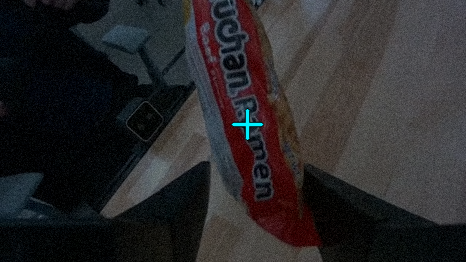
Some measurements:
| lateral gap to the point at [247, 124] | Left 0.006 meters. |
